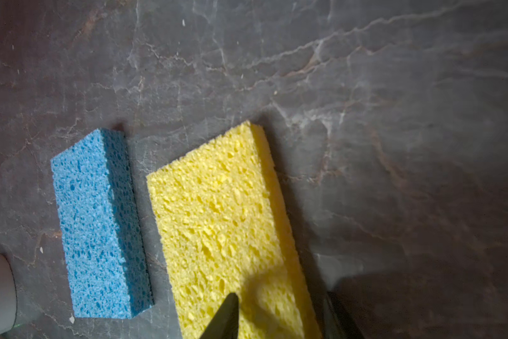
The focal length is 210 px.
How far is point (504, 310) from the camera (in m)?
0.073
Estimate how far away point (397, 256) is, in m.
0.086
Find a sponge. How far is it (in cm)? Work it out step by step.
Pixel: (109, 282)
Edge pixels: (84, 138), (115, 317)
Size in pixels = sqrt((115 - 84)^2 + (317 - 138)^2) = 182 px
Actual size ≈ 11.9 cm
Distance from the camera = focal length * actual size / size in pixels = 210 * 11.9 / 182 = 13.7 cm
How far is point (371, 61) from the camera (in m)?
0.087
